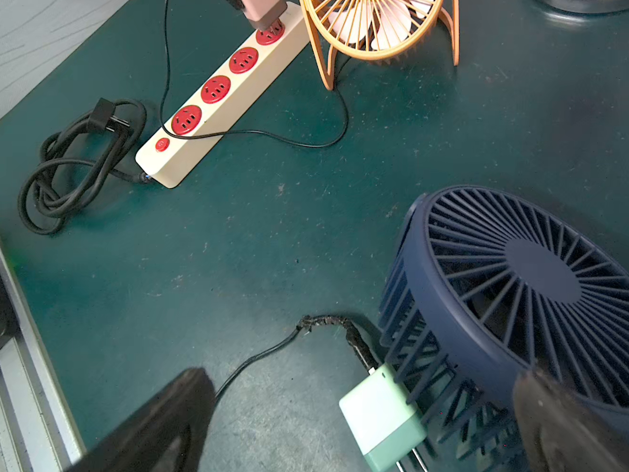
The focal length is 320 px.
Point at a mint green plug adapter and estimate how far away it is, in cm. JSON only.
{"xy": [383, 420], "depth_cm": 20.2}
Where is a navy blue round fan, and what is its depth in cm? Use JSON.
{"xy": [516, 299], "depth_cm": 14.2}
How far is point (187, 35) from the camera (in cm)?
48.2
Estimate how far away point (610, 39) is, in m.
0.310
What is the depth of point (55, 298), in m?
0.338
